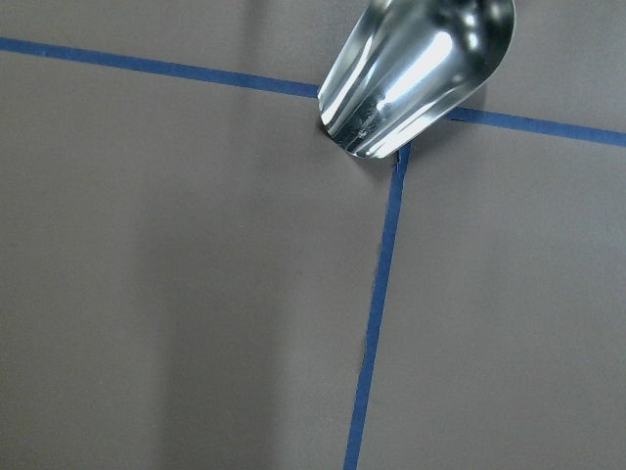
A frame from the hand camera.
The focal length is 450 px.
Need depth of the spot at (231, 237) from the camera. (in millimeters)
352
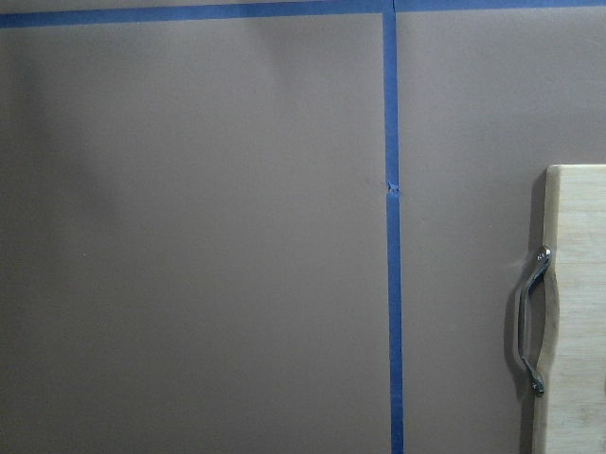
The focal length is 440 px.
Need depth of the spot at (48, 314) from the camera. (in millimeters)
341
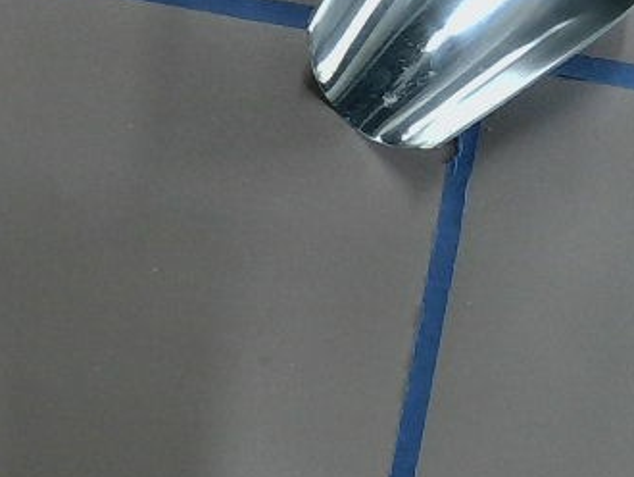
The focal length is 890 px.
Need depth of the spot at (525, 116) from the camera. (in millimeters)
362
